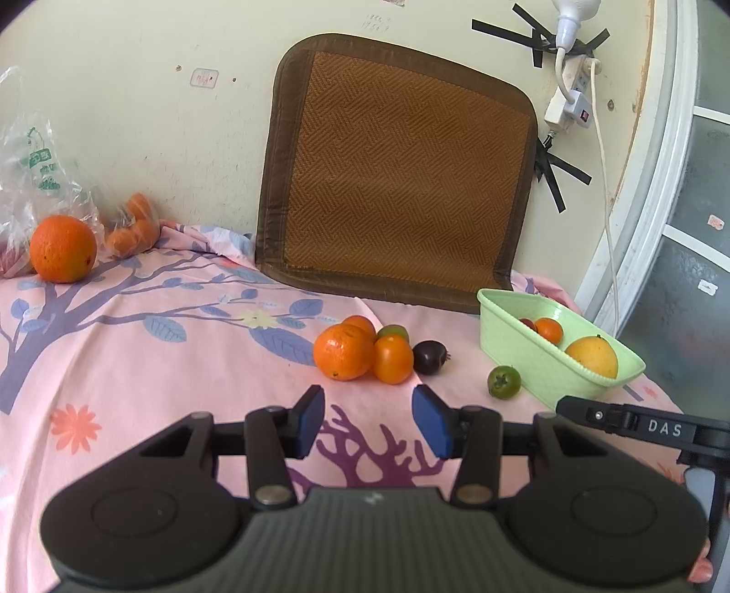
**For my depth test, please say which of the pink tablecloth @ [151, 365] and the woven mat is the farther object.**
the woven mat

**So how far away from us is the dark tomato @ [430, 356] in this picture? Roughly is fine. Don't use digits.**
twenty-six centimetres

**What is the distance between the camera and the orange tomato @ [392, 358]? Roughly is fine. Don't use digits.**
twenty-three centimetres

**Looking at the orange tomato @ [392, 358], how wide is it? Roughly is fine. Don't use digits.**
three centimetres

